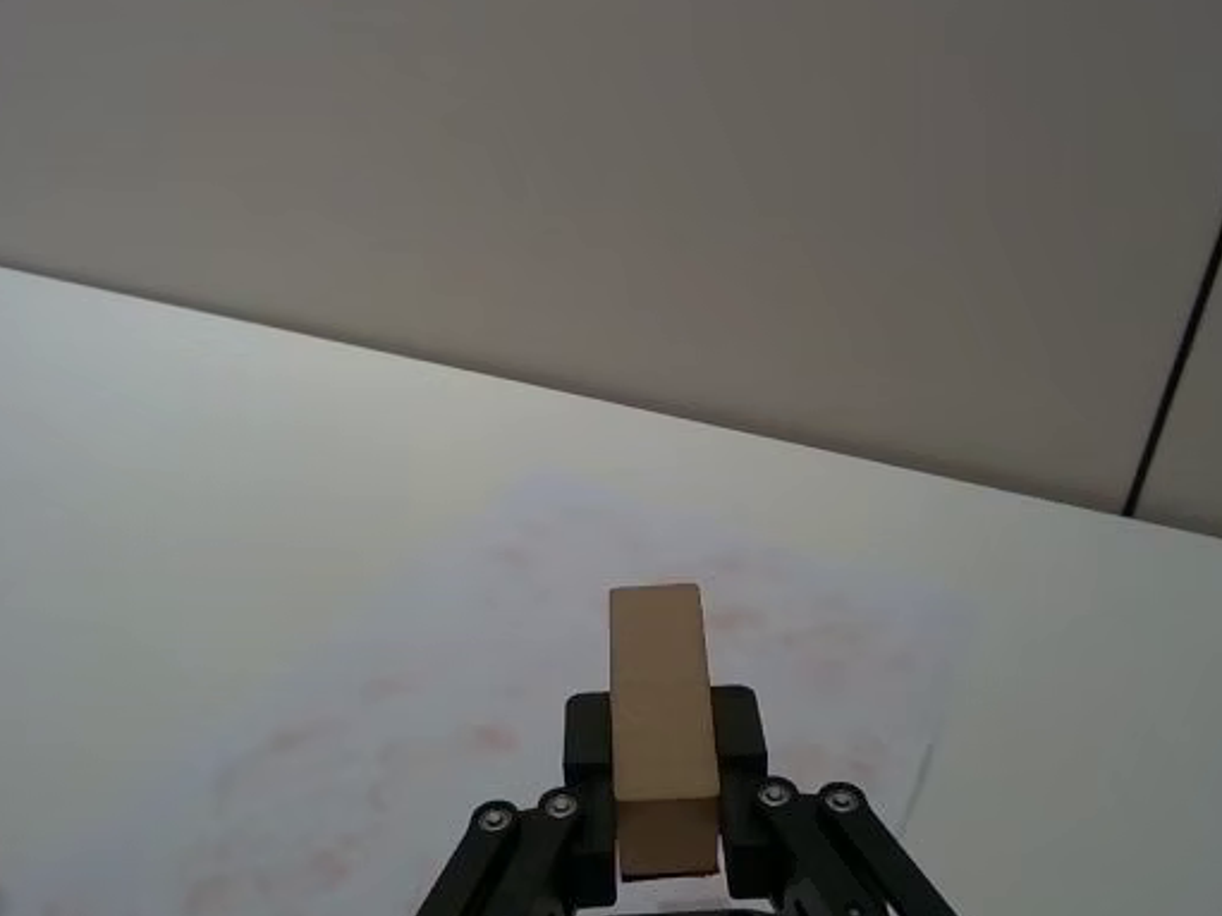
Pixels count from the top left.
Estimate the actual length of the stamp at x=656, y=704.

0.052 meters

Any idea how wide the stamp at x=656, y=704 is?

0.018 meters

